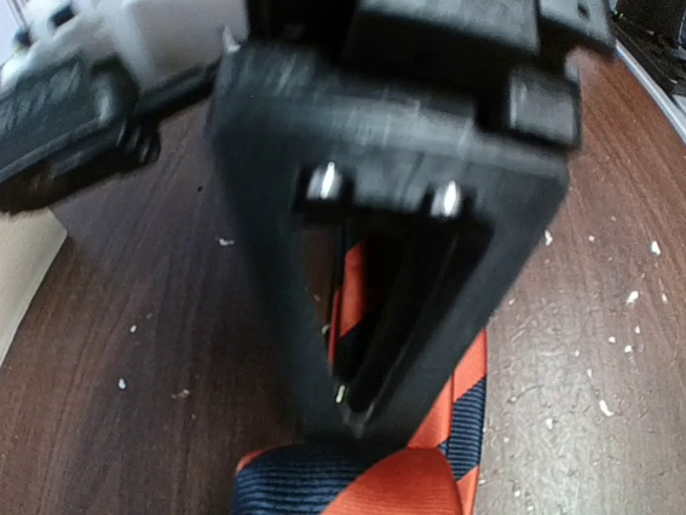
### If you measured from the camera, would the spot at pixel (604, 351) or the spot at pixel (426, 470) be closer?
Looks like the spot at pixel (426, 470).

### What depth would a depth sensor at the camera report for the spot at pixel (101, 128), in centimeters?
It's 7.4 cm away.

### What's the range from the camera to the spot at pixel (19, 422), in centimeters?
Approximately 11.5 cm.

